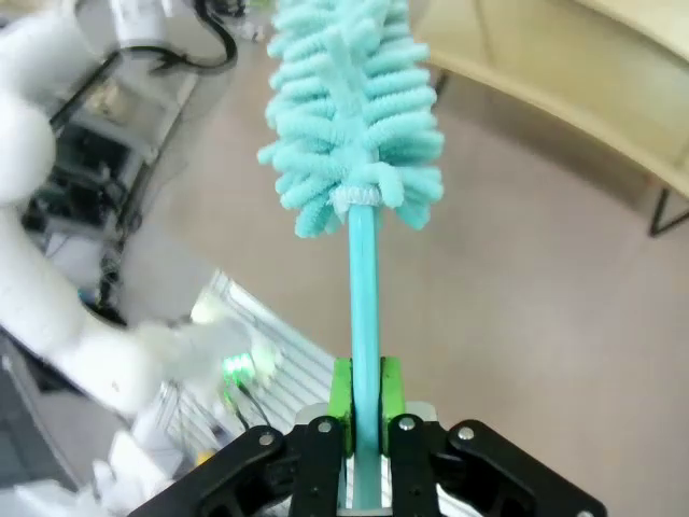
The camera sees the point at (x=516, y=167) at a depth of 501 mm.
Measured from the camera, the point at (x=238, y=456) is 91 mm away.
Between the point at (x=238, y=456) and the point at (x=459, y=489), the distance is 62 mm.
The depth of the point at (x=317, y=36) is 117 mm.
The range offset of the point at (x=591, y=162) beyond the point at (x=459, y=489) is 354 mm.
